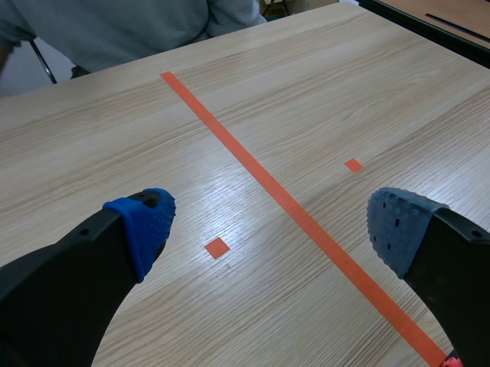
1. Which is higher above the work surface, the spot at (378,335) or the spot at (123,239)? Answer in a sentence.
Of the spot at (378,335) and the spot at (123,239), the spot at (123,239) is higher.
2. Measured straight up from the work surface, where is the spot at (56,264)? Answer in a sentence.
Measured up from the work surface, the spot at (56,264) is at 9 in.
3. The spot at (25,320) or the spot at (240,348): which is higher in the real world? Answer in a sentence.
The one that's higher is the spot at (25,320).
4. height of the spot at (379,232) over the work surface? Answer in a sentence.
Measured up from the work surface, the spot at (379,232) is at 8 in.
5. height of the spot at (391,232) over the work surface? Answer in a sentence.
The spot at (391,232) is 8 in above the work surface.
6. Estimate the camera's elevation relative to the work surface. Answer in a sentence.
The camera is 12 in above the work surface.
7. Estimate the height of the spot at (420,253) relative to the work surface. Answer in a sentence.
The spot at (420,253) is 9 in above the work surface.
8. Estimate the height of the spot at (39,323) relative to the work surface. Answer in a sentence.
The spot at (39,323) is 9 in above the work surface.
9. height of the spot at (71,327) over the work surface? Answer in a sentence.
Relative to the work surface, the height of the spot at (71,327) is 9 in.
